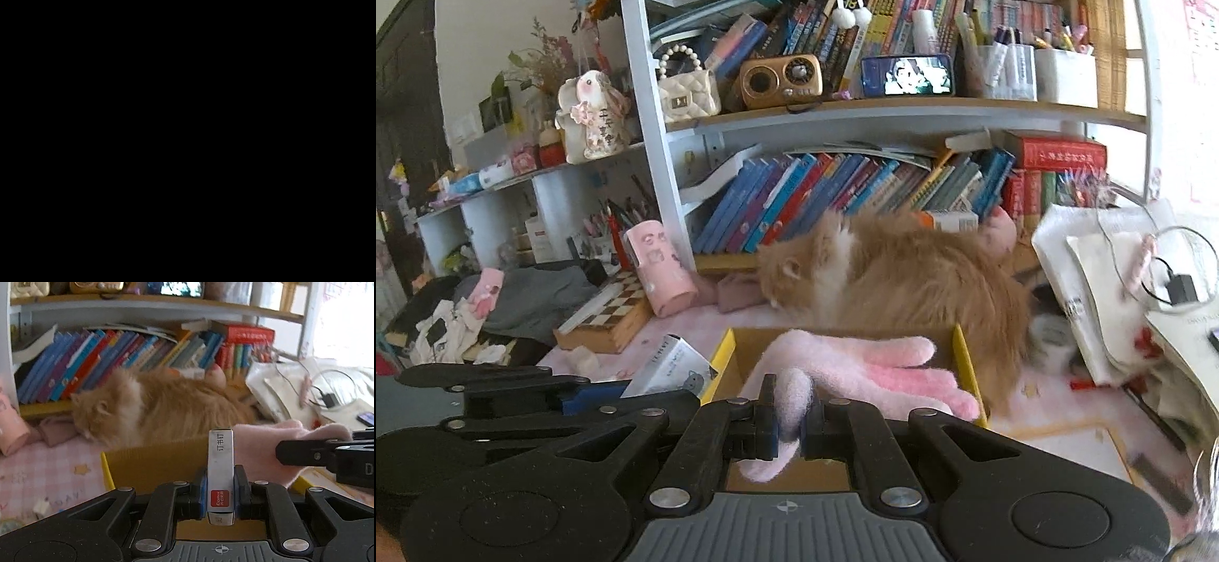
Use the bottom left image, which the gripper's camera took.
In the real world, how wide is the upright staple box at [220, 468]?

roughly 14mm

